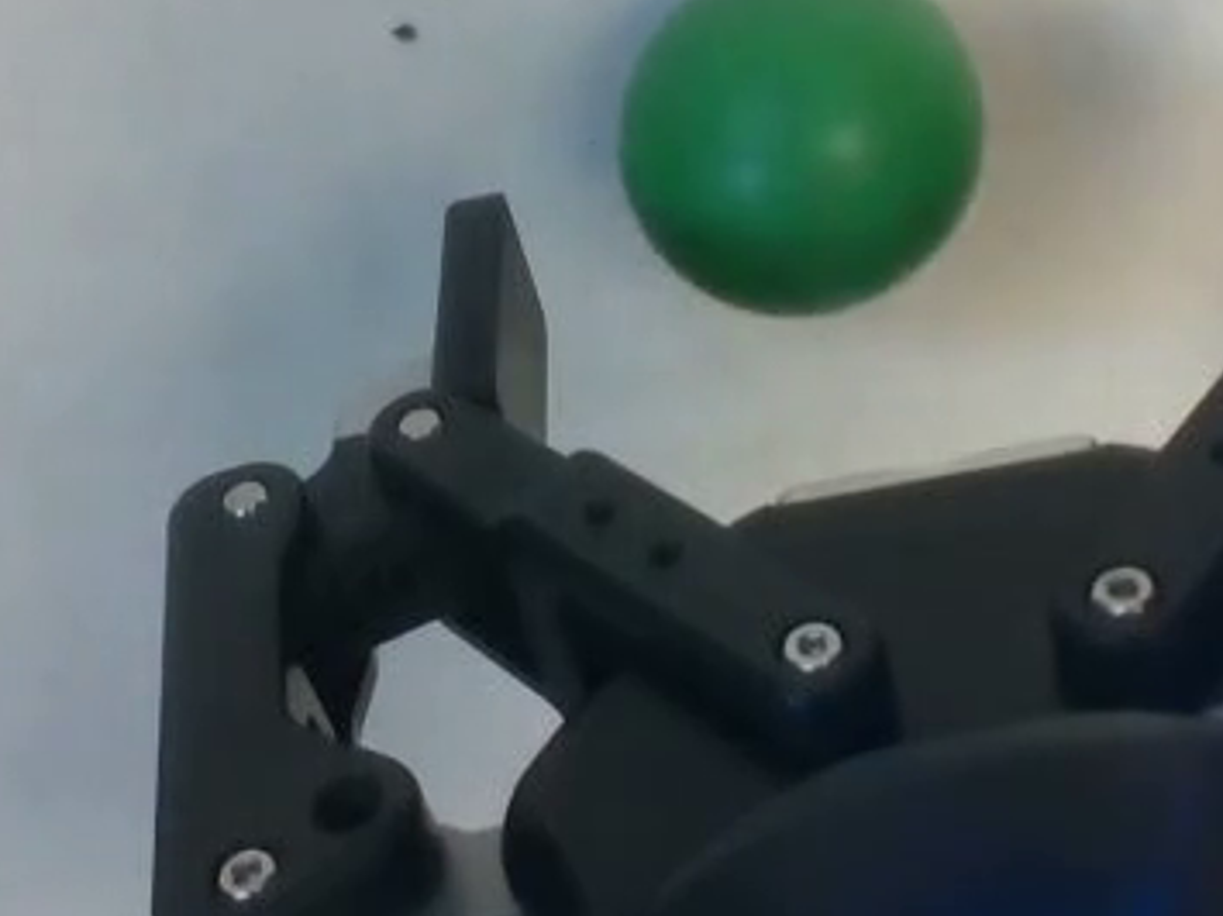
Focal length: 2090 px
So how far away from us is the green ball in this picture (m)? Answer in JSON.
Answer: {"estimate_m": 0.236}
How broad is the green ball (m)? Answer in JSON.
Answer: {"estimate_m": 0.044}
